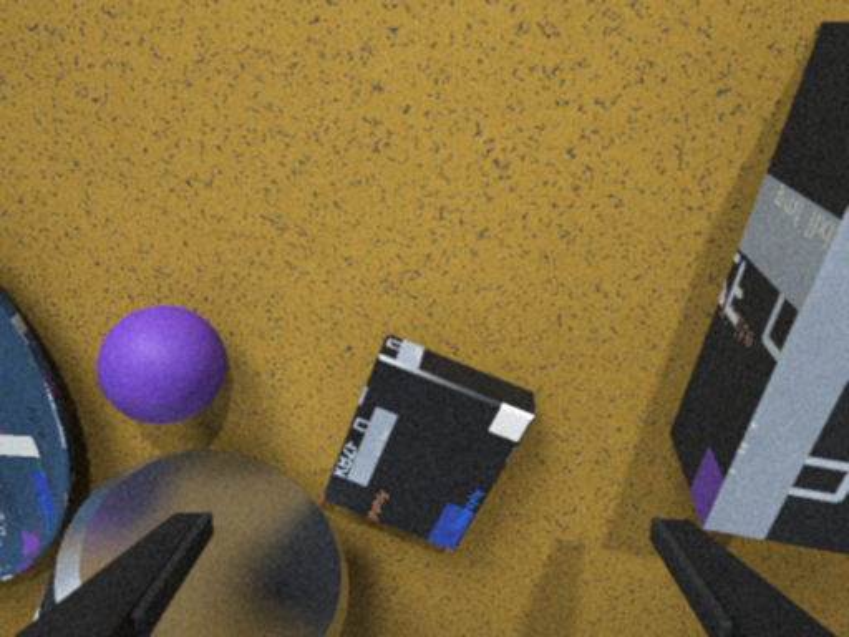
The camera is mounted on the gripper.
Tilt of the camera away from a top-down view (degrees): 28
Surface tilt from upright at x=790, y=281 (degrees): 0
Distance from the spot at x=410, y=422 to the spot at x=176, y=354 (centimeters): 6.0
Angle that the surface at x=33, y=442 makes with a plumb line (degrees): 84
